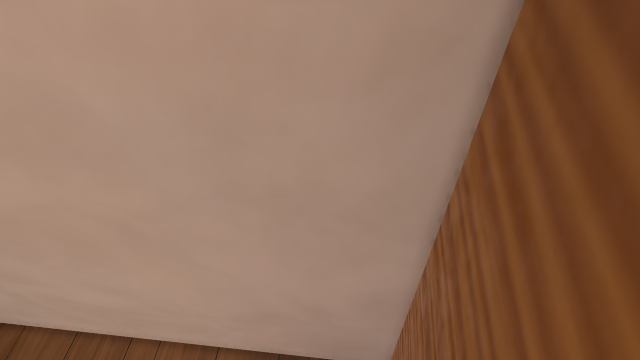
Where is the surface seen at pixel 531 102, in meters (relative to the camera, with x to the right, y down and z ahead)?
(0.150, -0.055, 0.253)

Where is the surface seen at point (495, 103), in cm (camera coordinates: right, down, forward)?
(16.0, -7.0, 32.5)

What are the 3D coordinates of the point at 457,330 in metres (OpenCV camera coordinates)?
(0.159, 0.174, 0.413)

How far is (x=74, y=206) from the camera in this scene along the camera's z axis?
0.735m

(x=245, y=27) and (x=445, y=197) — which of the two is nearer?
(x=245, y=27)

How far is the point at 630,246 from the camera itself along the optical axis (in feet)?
0.504

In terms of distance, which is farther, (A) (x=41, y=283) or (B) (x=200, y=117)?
(A) (x=41, y=283)

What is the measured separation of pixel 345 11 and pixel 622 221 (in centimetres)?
29.1

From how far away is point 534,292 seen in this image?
9.28 inches

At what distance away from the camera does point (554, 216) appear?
0.216 meters

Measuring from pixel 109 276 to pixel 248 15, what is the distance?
97.6 centimetres

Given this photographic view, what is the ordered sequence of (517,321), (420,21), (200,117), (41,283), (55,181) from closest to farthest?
(517,321) → (420,21) → (200,117) → (55,181) → (41,283)

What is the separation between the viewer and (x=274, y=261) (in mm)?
832

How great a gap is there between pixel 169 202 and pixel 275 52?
1.346ft

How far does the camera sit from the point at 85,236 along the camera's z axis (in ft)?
2.772

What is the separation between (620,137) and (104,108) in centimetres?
56.0

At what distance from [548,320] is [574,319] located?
28mm

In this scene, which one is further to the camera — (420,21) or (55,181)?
(55,181)

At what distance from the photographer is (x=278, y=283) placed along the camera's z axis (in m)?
0.936

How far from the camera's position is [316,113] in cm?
46.3

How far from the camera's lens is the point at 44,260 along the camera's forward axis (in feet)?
3.290

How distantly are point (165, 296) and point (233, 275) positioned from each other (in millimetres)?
353

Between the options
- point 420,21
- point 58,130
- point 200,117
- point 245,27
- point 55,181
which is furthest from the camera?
point 55,181
